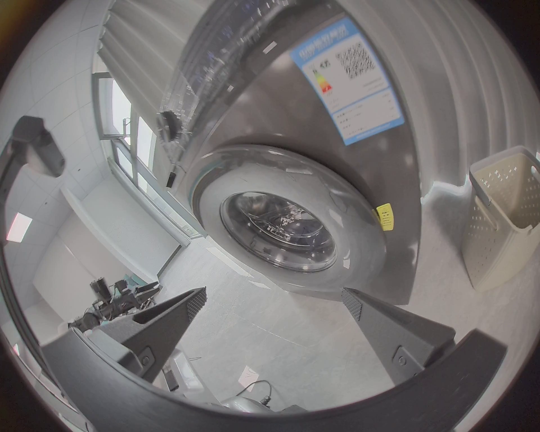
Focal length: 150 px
Of the spot at (161, 107) and the spot at (243, 328), which is a longer way from the camera? Answer in a sentence.
Between the spot at (161, 107) and the spot at (243, 328), the object deeper in the scene is the spot at (243, 328).
Please report the distance between the lens and the spot at (194, 168). Answer in a sentence.
The camera is separated from the spot at (194, 168) by 28.1 cm.
Compared with the spot at (368, 325), is the spot at (218, 114) farther from the camera? Return a boolean.
true
